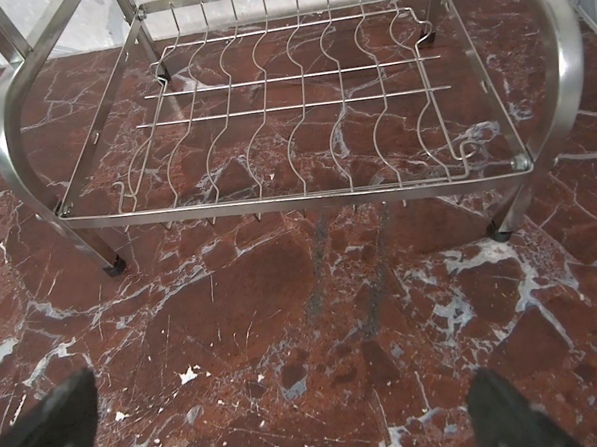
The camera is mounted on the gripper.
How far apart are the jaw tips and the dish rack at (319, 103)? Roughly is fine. 0.32m
